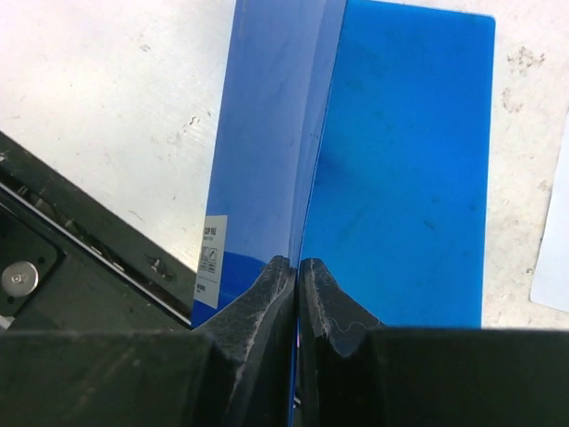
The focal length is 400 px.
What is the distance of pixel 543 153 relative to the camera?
1.210ft

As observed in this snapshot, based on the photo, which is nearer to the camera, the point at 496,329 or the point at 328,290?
the point at 496,329

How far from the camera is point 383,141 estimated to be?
369 millimetres

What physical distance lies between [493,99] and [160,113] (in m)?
0.315

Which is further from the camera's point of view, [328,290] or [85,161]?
[85,161]

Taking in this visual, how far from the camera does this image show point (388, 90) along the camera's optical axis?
0.374m

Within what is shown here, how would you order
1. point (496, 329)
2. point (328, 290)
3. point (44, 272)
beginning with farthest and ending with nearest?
point (44, 272) → point (328, 290) → point (496, 329)

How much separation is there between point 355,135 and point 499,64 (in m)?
0.161

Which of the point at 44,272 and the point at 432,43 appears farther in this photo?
the point at 432,43

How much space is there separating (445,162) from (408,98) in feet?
0.231

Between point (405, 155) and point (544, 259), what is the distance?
0.161 m

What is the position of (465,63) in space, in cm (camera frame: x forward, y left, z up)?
(37.7, -17.5, 14.5)

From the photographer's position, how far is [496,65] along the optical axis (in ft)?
1.238

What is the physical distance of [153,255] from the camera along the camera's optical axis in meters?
0.358

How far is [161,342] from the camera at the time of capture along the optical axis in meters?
0.036

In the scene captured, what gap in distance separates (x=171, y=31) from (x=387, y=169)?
0.240 meters

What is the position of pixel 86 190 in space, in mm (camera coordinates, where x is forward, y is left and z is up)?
(363, 176, 21)

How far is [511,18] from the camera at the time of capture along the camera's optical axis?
383 millimetres

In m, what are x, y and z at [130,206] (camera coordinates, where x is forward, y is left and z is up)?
(0.361, 0.136, 0.007)

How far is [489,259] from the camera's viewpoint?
1.175ft

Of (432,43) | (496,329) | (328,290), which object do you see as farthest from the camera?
(432,43)

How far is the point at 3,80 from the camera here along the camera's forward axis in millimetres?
373

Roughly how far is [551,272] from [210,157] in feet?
1.084
